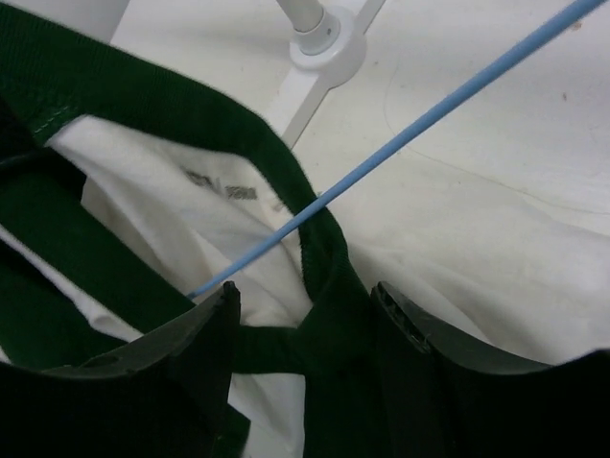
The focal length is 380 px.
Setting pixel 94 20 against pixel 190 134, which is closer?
pixel 190 134

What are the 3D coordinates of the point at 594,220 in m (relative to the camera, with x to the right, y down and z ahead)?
(0.152, -0.005, 0.194)

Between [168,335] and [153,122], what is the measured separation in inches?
2.88

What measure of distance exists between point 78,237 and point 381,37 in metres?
0.263

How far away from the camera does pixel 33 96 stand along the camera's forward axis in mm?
119

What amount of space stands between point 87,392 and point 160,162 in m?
0.097

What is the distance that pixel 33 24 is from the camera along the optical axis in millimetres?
108

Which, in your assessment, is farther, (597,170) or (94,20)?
(94,20)

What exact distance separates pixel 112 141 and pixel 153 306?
0.243 ft

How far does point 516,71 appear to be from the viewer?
23.7 cm

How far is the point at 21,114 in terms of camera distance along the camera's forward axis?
119 mm

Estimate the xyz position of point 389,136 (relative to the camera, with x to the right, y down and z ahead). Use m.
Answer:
(0.061, -0.066, 0.270)

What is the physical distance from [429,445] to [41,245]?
148 mm

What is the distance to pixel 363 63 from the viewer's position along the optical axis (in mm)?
301

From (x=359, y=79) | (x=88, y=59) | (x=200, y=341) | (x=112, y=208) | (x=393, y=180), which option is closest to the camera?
(x=200, y=341)

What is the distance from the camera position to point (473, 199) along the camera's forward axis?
22.8cm

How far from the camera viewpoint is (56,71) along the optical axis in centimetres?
11.7

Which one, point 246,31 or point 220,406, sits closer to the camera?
point 220,406

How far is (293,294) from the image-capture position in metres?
0.164

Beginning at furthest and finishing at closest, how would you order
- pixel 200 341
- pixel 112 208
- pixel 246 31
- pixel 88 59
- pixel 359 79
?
1. pixel 246 31
2. pixel 359 79
3. pixel 112 208
4. pixel 88 59
5. pixel 200 341

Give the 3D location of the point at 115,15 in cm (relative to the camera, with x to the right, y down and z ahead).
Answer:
(-29.6, -33.3, 58.8)

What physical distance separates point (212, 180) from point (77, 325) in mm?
84

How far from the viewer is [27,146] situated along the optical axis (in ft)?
0.430
